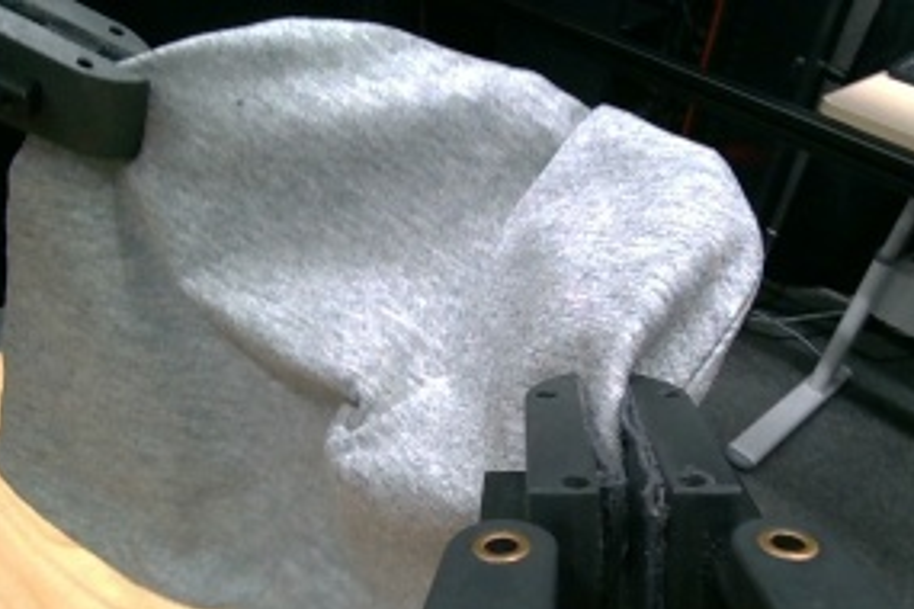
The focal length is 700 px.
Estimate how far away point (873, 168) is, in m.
0.862
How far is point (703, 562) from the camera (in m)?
0.077
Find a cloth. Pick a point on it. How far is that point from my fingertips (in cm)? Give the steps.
Where the fingertips would meet: pixel (595, 425), depth ≈ 11.2 cm
Cloth: pixel (389, 238), depth ≈ 17.5 cm
Forward = object depth − fingertip depth = 17.5 − 11.2 = 6.3 cm
Right of the fingertips ≈ -4.7 cm
Down from the fingertips ≈ -4.3 cm
Distance = √(forward² + right² + down²) = √(6.3² + (-4.7)² + (-4.3)²) = 9.0 cm
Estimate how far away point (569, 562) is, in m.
0.077
